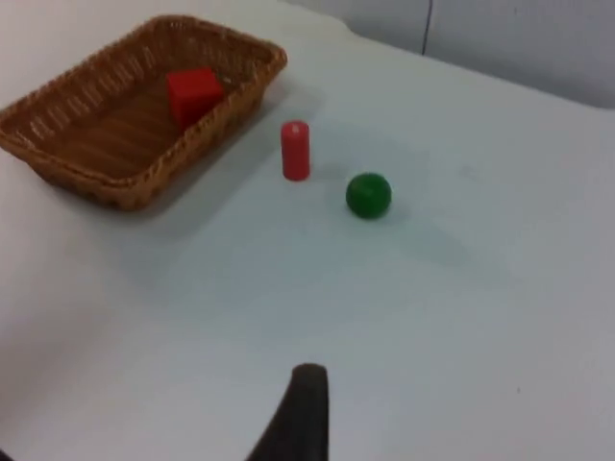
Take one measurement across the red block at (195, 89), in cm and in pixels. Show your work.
Actual size ≈ 5.8 cm
Edges: (170, 105), (215, 77)
Size in pixels = sqrt((215 - 170)^2 + (105 - 77)^2) = 53 px
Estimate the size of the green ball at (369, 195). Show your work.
Actual size ≈ 4.4 cm
Edges: (369, 173), (369, 218)
Size in pixels = 218 - 173 = 45 px
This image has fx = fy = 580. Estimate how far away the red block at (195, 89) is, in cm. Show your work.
Depth = focal length * actual size / size in pixels = 580 * 5.8 / 53 = 63.5 cm
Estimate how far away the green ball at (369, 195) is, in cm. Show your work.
Depth = focal length * actual size / size in pixels = 580 * 4.4 / 45 = 56.7 cm
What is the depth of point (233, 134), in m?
0.681
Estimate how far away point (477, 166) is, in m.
0.641
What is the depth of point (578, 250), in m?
0.554
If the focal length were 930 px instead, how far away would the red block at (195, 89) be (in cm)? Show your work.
Depth = focal length * actual size / size in pixels = 930 * 5.8 / 53 = 101.8 cm
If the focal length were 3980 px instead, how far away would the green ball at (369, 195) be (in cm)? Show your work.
Depth = focal length * actual size / size in pixels = 3980 * 4.4 / 45 = 389.2 cm
